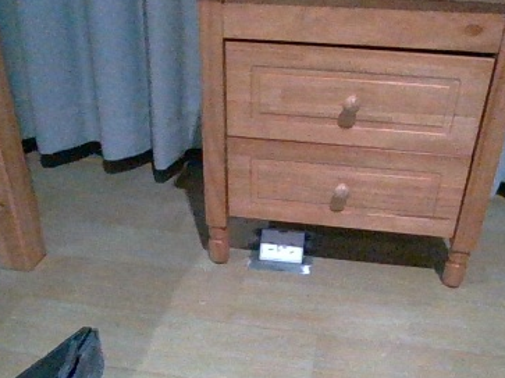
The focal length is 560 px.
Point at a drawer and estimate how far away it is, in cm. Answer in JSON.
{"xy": [408, 102], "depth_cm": 77.3}
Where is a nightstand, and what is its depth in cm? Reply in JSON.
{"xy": [362, 75], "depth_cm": 76.6}
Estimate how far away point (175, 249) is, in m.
1.018
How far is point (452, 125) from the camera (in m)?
0.778
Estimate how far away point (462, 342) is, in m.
0.834
